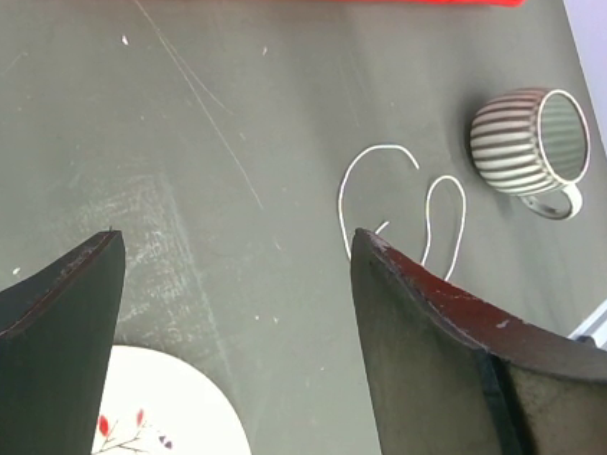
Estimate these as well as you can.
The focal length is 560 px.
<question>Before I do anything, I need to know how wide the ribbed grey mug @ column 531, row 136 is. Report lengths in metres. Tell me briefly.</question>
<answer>Something like 0.109m.</answer>
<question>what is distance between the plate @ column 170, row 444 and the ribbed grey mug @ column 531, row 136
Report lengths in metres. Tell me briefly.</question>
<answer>0.385m</answer>
